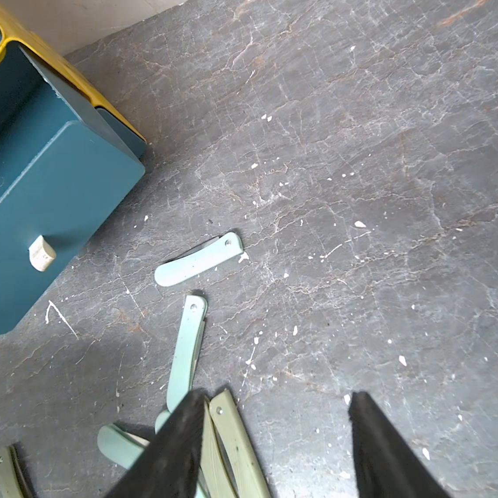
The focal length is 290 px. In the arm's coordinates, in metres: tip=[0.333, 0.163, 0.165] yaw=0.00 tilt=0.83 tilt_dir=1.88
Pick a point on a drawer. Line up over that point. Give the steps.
Drawer: at (43, 173)
Going straight down, the gripper lands at: (342, 365)
Gap right in the picture ≈ -0.168 m
Gap up in the picture ≈ 0.113 m
Picture right, in the arm's axes = (cos(yaw), sin(yaw)) = (cos(0.00), sin(0.00)) = (1.000, 0.000)
Picture up, in the arm's axes = (-sin(yaw), cos(yaw)) = (0.000, 1.000)
Move = gap right × picture right + gap up × picture up = -0.168 × (1.000, 0.000) + 0.113 × (0.000, 1.000) = (-0.168, 0.113) m
Target = tip + move = (0.333, 0.163) + (-0.168, 0.113) = (0.165, 0.276) m
Length of the move = √((-0.168)² + 0.113²) = 0.202 m
Lined up already (within 0.02 m)? 0.202 ≥ 0.02, so no
